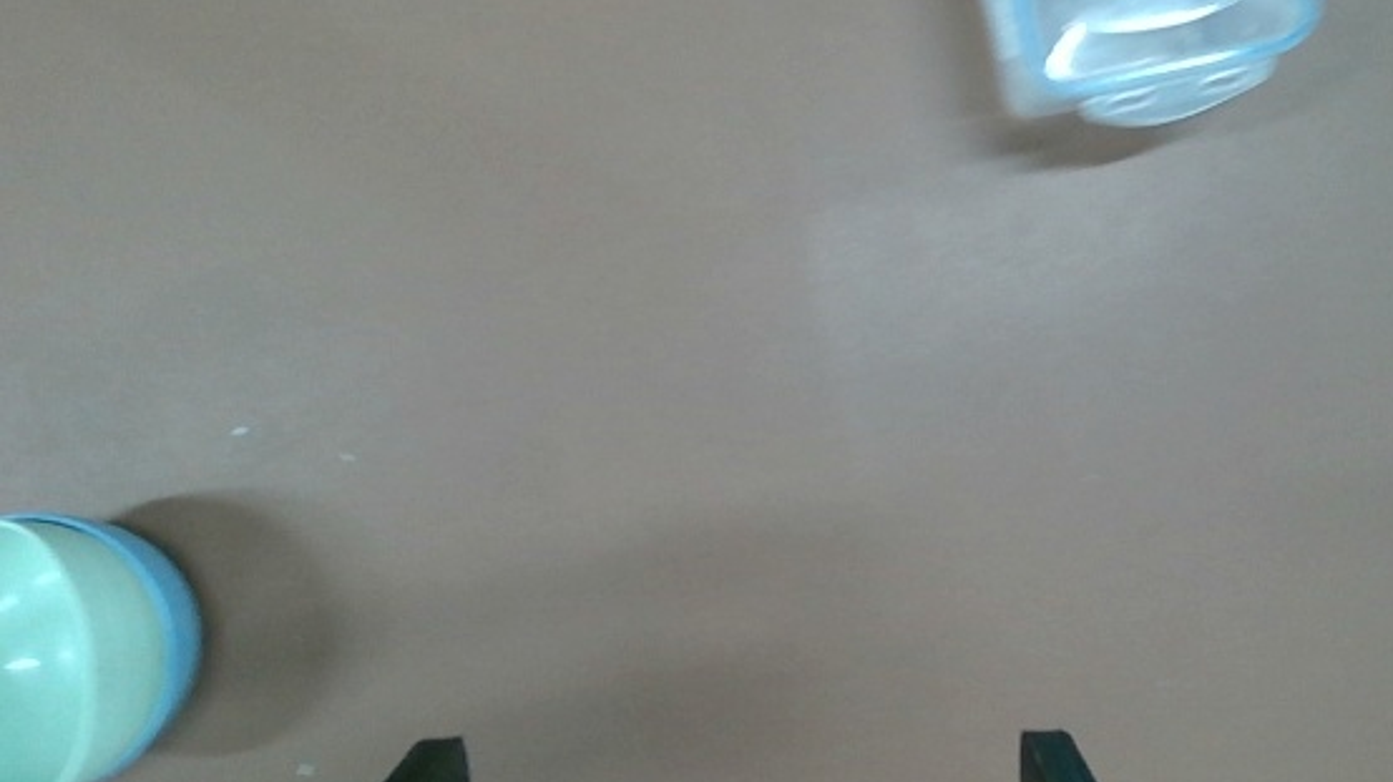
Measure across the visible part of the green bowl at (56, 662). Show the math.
Actual span ≈ 11.4 cm
Opposite edges: (100, 524), (100, 780)
Span in pixels = 780 − 524 = 256 px
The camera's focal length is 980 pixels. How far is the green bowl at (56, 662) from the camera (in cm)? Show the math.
Depth = focal length × actual span ÷ span in pixels = 980 × 11.4 ÷ 256 = 43.6 cm
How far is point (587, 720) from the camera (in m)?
0.501
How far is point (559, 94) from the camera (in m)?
0.492
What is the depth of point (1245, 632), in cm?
49.1
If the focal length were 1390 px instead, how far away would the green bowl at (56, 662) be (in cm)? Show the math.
Depth = focal length × actual span ÷ span in pixels = 1390 × 11.4 ÷ 256 = 61.9 cm
